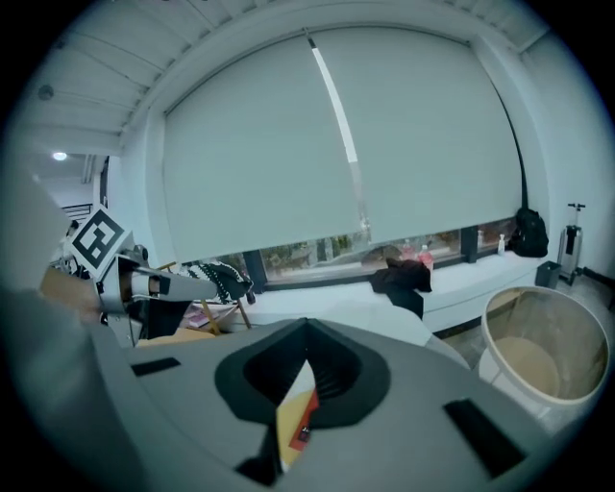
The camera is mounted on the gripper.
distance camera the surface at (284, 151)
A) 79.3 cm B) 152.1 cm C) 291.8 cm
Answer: A
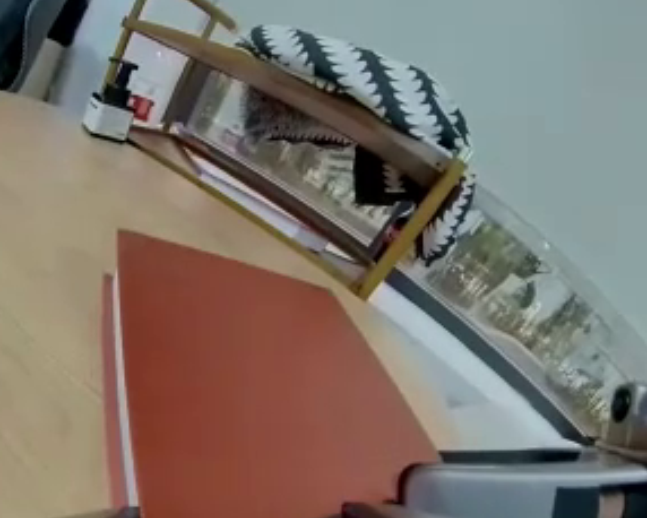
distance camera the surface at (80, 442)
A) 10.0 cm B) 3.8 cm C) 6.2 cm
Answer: A
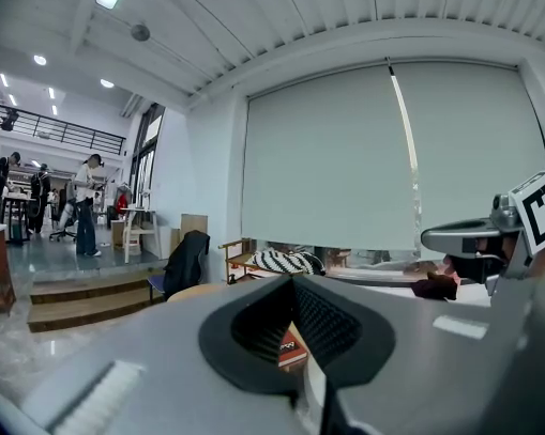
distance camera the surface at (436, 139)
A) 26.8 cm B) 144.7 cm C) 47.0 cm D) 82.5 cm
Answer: D
